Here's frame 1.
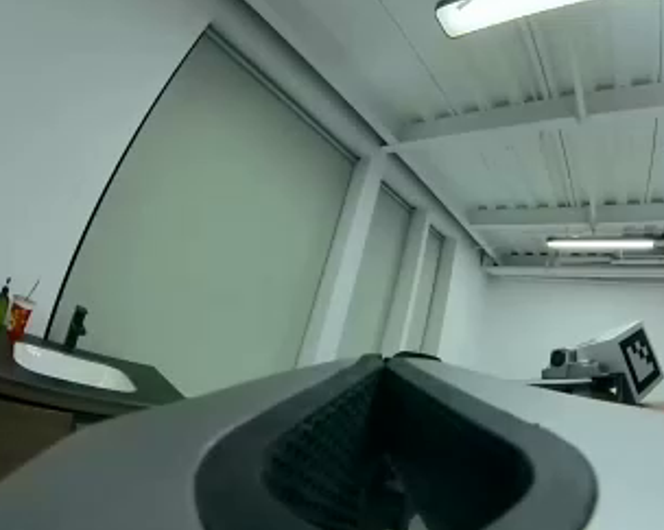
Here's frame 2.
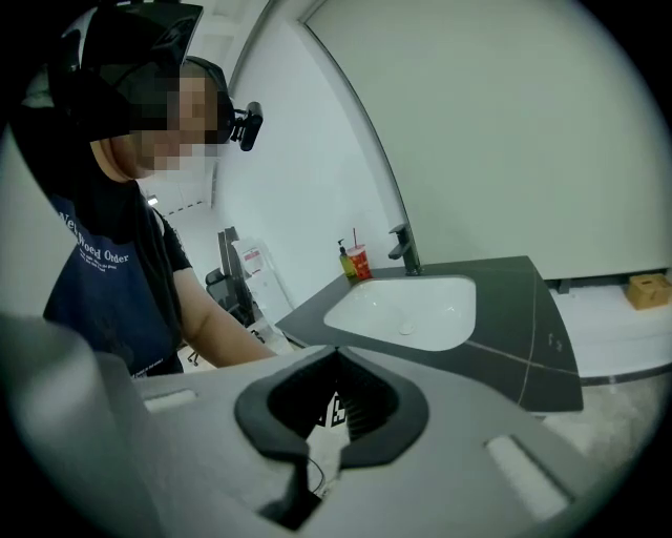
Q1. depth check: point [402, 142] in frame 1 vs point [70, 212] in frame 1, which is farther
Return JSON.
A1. {"answer": "point [402, 142] in frame 1"}

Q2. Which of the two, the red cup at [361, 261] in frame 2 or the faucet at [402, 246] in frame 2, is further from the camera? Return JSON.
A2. {"answer": "red cup"}

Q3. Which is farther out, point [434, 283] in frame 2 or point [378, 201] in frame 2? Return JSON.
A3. {"answer": "point [378, 201] in frame 2"}

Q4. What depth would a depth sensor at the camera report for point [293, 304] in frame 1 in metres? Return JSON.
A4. {"answer_m": 2.29}

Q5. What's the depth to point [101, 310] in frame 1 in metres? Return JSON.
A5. {"answer_m": 1.44}

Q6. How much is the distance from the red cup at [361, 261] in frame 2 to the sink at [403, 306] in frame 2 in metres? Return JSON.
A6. {"answer_m": 0.26}

